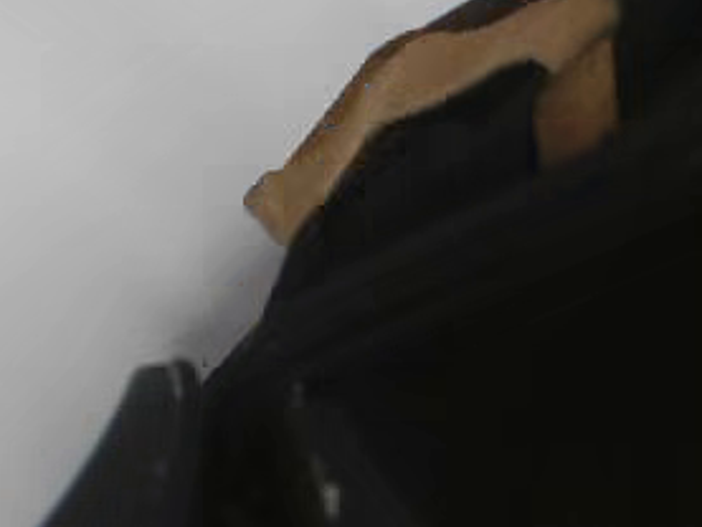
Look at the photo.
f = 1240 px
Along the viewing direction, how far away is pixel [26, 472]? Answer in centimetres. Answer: 31.5 centimetres
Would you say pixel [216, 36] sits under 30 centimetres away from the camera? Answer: no
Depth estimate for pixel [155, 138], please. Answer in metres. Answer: 0.379 metres
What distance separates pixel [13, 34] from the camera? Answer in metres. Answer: 0.392 metres
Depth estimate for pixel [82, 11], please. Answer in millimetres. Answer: 403 millimetres
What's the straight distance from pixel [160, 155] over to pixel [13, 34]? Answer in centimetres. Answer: 6.8 centimetres
